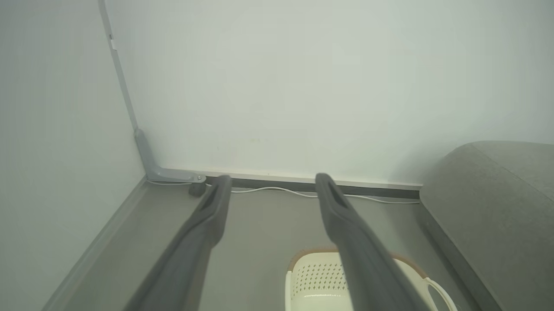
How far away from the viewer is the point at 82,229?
1.620 ft

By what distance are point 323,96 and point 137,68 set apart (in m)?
0.56

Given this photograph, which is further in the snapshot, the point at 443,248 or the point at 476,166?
the point at 443,248

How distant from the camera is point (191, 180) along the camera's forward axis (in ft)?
2.56

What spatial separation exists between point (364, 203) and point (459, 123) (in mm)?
421

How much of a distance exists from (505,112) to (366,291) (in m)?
0.96

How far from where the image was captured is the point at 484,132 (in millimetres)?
706

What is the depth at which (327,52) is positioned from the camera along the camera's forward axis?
1.887 feet

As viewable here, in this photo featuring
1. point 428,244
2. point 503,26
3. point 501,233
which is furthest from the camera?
point 428,244

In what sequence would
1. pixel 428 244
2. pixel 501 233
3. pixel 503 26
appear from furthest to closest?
1. pixel 428 244
2. pixel 503 26
3. pixel 501 233

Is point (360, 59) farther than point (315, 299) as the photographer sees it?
Yes

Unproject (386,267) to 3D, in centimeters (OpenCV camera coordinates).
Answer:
(3.1, 3.0, 6.0)

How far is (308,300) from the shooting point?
1.661 feet

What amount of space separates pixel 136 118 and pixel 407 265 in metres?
0.86

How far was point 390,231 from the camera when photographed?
0.72 metres

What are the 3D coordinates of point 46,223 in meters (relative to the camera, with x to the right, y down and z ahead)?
(-0.478, 0.122, 0.402)

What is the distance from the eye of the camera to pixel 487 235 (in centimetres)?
46.3

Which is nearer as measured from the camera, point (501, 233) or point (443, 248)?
point (501, 233)

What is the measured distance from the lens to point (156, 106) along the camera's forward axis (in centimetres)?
66.7

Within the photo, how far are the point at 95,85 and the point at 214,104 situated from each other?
0.30 m

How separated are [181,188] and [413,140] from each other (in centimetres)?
87.1

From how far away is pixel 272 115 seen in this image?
2.250 feet

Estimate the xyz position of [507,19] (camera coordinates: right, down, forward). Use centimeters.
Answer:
(60.5, -38.5, 50.9)
